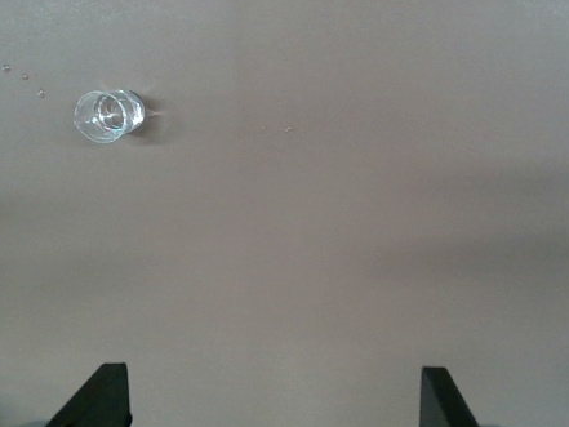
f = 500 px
**the spot at x=49, y=405 or the spot at x=416, y=87 nearer to camera
(1) the spot at x=49, y=405
(2) the spot at x=416, y=87**
(2)

**How far is it from the spot at x=283, y=26 over to the spot at x=36, y=346?
(1) 147 mm
(2) 217 mm
(3) 320 mm
(4) 472 mm**
(4)

**Camera distance of the spot at x=414, y=107?
(1) 1417 mm
(2) 304 mm
(3) 507 mm
(4) 848 mm**
(3)

**Could you figure out which of the spot at x=36, y=346 and the spot at x=499, y=177 is farther away?
(1) the spot at x=36, y=346
(2) the spot at x=499, y=177**
(1)

**the camera and the spot at x=283, y=26 less than 200 mm apart?
(1) No
(2) Yes**
(1)

